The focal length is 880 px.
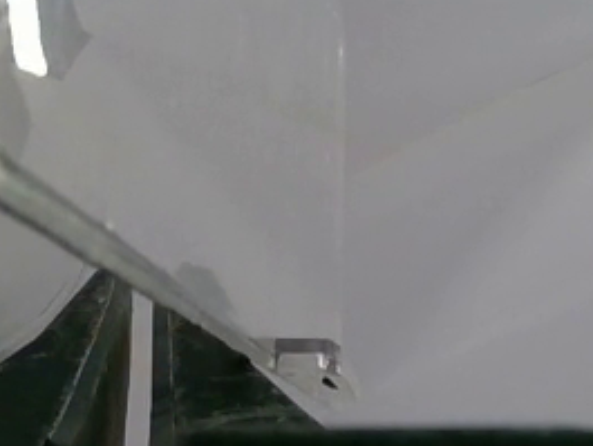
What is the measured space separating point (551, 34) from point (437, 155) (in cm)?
18.5

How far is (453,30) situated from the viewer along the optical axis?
92.5 centimetres

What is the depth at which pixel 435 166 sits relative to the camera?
3.534ft

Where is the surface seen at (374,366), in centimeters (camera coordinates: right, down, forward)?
(8.4, 15.9, 100.8)

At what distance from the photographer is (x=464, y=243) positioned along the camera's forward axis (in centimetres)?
103.7

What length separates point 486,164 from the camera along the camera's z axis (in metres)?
1.066

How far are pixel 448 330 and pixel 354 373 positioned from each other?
11.3cm

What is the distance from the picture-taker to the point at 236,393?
91mm

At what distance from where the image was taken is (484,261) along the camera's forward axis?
102.6 cm

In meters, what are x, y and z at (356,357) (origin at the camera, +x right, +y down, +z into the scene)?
(0.065, 0.150, 1.015)

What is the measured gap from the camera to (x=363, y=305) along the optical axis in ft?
3.398

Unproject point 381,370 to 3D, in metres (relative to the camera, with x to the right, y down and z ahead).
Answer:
(0.091, 0.163, 1.004)

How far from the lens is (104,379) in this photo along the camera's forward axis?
0.093m

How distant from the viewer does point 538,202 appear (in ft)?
3.407
